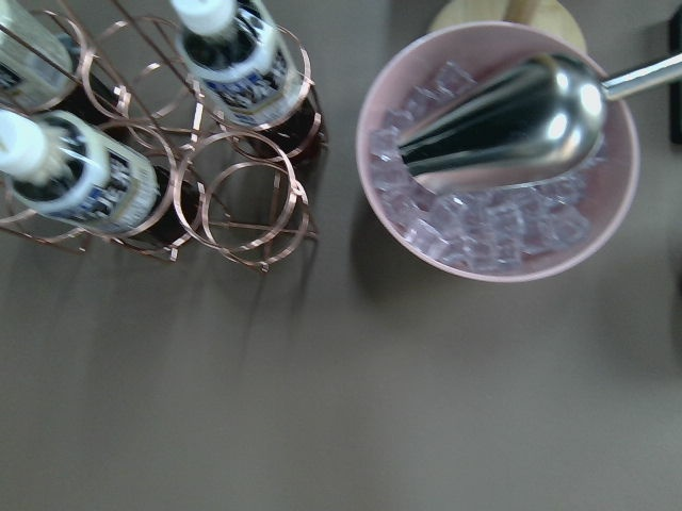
(1) Report the depth value at pixel (x=178, y=125). (Unit: meters)
Solution: 0.477 m
(2) How far is pixel (x=178, y=125) from pixel (x=139, y=56)? (Unit: meters)
Solution: 0.087 m
(3) Estimate the distance from the camera to pixel (x=352, y=329). (Unit: meters)
Solution: 0.432 m
(4) Which of pixel (x=139, y=56) and pixel (x=314, y=454) is the camera farther from?
Solution: pixel (x=139, y=56)
(5) Checking: how far is pixel (x=16, y=434) from my camera right now? (Unit: meters)
Solution: 0.430 m
(6) Does pixel (x=630, y=229) lie beyond 0.3 m of the camera?
Solution: yes
